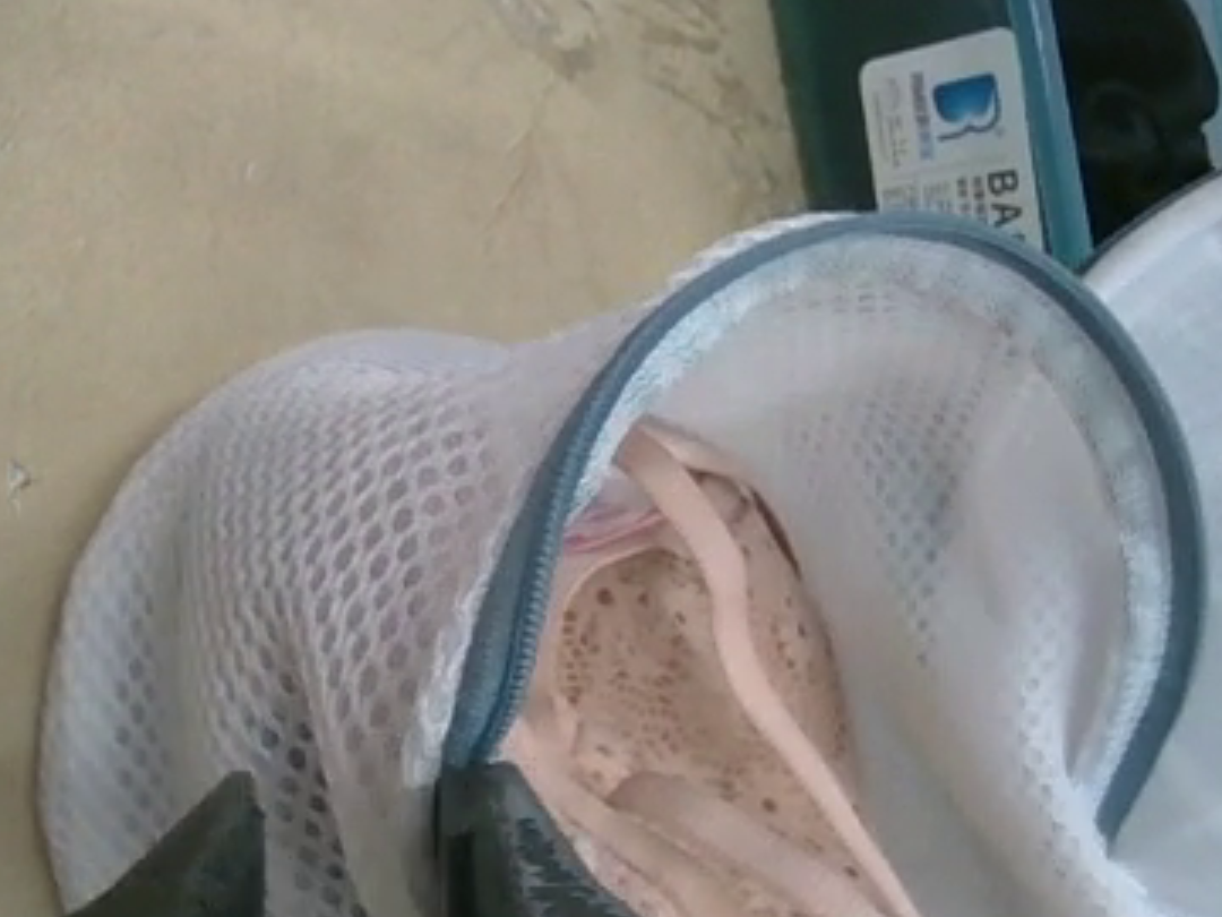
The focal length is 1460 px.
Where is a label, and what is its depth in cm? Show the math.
Location: (941, 93)
Endpoints: (870, 159), (1028, 136)
Span in pixels = √((1028 − 870)² + (159 − 136)²) = 160 px
Actual span ≈ 4.5 cm
Distance = focal length × actual span / span in pixels = 1460 × 4.5 / 160 = 41.1 cm
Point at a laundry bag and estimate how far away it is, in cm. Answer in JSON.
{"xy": [880, 361], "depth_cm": 20.0}
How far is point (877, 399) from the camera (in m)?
0.205
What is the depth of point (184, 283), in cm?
26.1
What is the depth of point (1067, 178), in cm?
38.3
